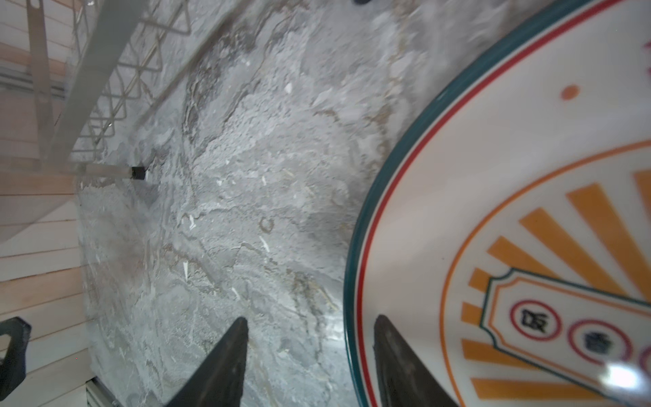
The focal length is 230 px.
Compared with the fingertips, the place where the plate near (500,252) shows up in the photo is higher.
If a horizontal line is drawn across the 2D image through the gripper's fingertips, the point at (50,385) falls below it.
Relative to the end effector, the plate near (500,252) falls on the right.
